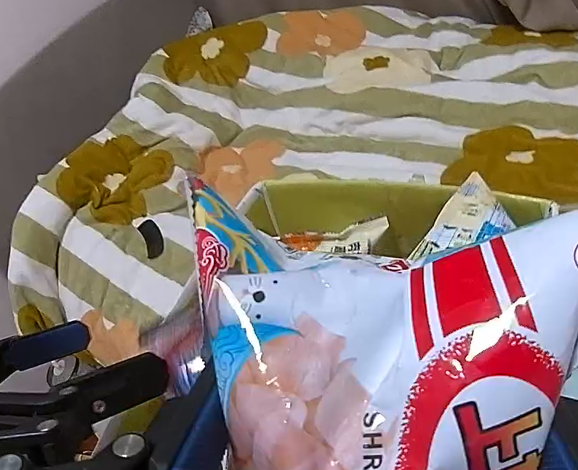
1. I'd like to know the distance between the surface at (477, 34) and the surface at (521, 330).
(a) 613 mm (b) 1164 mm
b
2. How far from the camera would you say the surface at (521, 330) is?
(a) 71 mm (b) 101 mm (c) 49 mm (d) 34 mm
a
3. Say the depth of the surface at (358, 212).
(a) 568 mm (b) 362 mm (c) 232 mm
b
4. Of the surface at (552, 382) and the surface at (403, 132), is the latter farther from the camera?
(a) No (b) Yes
b
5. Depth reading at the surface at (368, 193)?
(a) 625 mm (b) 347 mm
b
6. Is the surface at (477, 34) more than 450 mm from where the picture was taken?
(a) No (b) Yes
b
